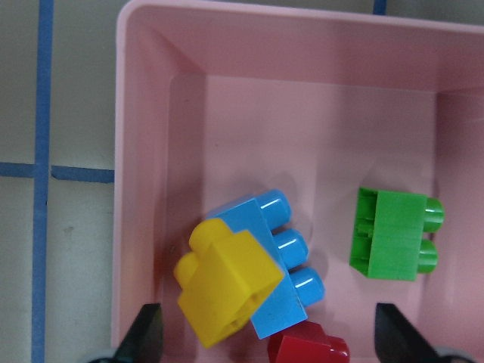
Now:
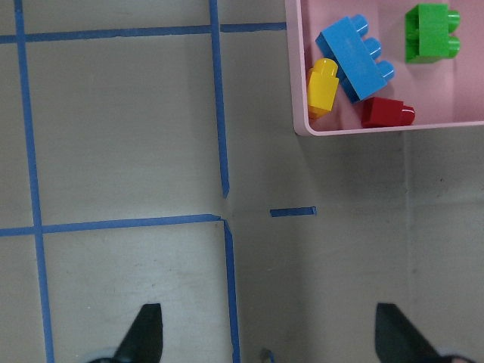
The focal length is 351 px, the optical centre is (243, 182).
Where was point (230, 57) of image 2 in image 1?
[62, 221]
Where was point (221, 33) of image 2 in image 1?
[51, 180]
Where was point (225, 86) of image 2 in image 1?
[49, 267]
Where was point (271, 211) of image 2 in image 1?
out of view
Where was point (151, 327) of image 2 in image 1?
on the gripper
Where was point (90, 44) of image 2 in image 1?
out of view
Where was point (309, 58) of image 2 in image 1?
hidden
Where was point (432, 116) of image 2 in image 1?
hidden
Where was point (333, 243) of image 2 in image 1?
out of view
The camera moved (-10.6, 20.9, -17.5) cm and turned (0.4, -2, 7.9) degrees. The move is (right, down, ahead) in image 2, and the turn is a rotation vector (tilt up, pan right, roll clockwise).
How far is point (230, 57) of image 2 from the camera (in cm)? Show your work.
In image 1: (62, 221)
Lens distortion: small
Without the rotation = (62, 221) rotated by (-0.4, 2, -7.9) degrees = (84, 246)
Parallax in y = 246 - 57 = 189 px
Pixels from centre = 246 - 182 = 64 px
Depth = (focal length * move down - pixels from centre * move ahead) / parallax = (351 * 20.9 - 64 * (-17.5)) / 189 = (7335.9 - (-1120)) / 189 = 8455.9 / 189 = 44.7 cm
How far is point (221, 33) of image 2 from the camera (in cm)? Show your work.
In image 1: (51, 180)
Lens distortion: small
Without the rotation = (51, 180) rotated by (-0.4, 2, -7.9) degrees = (68, 208)
Parallax in y = 208 - 33 = 175 px
Pixels from centre = 208 - 182 = 26 px
Depth = (focal length * move down - pixels from centre * move ahead) / parallax = (351 * 20.9 - 26 * (-17.5)) / 175 = (7335.9 - (-455)) / 175 = 7790.9 / 175 = 44.5 cm
